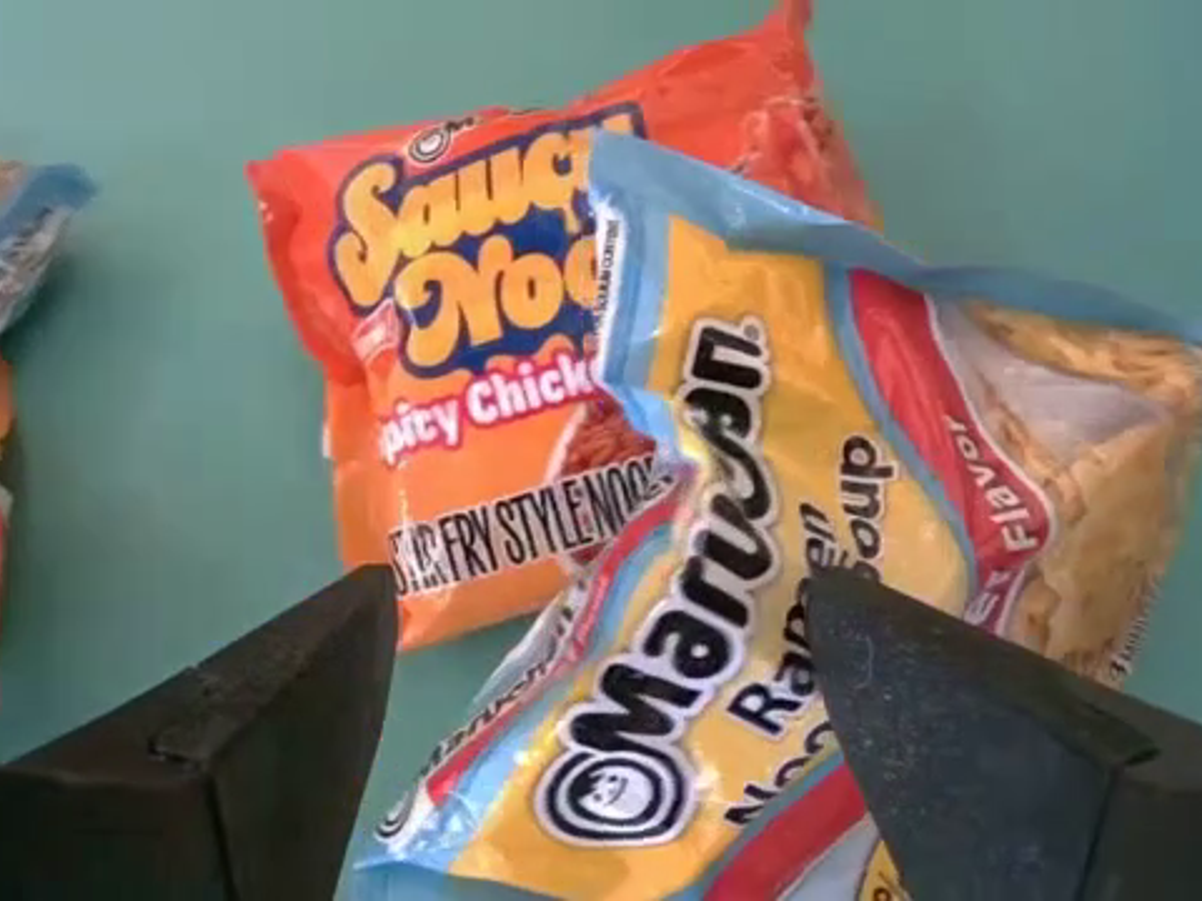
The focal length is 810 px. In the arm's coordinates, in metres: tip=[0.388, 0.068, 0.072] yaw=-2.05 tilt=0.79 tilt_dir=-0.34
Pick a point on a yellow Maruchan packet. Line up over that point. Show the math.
Yellow Maruchan packet: at (775, 576)
Spot straight below the gripper: (609, 616)
Error right in the image: about 0.025 m
Error up in the image: about 0.005 m
Image right, in the arm's axes = (cos(yaw), sin(yaw)) = (cos(-2.05), sin(-2.05)) = (-0.461, -0.887)
Image up, in the arm's axes = (-sin(yaw), cos(yaw)) = (0.887, -0.461)
Move = error right * image right + error up * image up = 0.025 * (-0.461, -0.887) + 0.005 * (0.887, -0.461) = (-0.007, -0.024) m
Goal = tip + move = (0.388, 0.068) + (-0.007, -0.024) = (0.381, 0.044) m
Length of the move = sqrt((-0.007)^2 + (-0.024)^2) = 0.025 m
Lined up before moving (within 0.02 m)? 0.025 >= 0.02, so no
